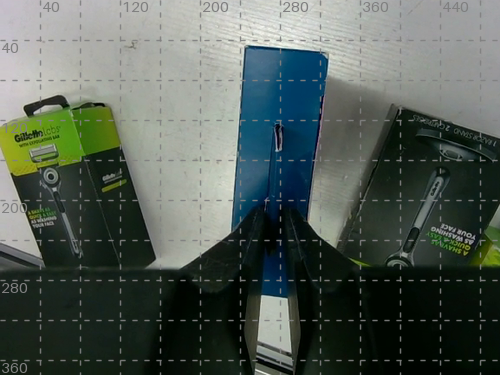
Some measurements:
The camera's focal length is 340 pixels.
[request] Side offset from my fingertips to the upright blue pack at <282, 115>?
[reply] Right: 0.6 centimetres
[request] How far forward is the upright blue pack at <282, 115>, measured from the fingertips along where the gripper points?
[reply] Roughly 2.5 centimetres
